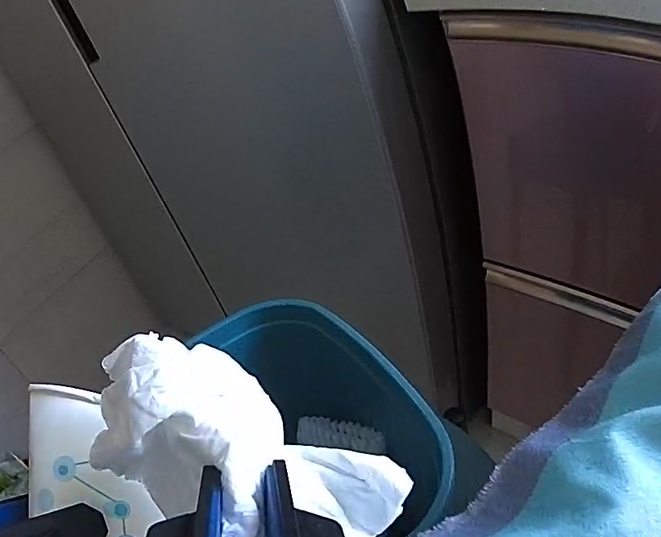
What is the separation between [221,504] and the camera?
9.6 cm

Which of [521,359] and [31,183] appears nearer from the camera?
[521,359]

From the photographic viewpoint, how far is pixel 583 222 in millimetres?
496

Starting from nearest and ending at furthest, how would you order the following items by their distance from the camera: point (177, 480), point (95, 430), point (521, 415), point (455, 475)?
point (177, 480)
point (95, 430)
point (455, 475)
point (521, 415)

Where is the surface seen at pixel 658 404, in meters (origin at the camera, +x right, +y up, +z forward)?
(0.108, -0.036, 0.130)

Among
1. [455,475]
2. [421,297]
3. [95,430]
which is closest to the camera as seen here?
[95,430]

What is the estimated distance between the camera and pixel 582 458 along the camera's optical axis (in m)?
0.13

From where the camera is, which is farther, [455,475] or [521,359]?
[521,359]

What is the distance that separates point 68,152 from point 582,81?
1005 millimetres

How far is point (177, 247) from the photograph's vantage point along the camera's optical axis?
0.97m

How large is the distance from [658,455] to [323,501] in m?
0.10

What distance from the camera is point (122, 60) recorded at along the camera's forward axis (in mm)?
645

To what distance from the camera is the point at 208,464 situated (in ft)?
0.35

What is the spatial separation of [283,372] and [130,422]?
0.20 m

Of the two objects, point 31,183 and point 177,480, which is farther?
point 31,183

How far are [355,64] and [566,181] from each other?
9.64 inches

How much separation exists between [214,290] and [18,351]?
0.59m

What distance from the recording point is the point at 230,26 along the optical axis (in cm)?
49.6

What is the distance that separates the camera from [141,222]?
0.99m

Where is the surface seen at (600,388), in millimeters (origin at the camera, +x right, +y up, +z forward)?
(101, -38, 159)

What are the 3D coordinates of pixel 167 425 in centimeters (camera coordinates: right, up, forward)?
(-4.0, -3.8, 11.2)

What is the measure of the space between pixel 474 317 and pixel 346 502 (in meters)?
0.63

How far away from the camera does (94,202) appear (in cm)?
108.9
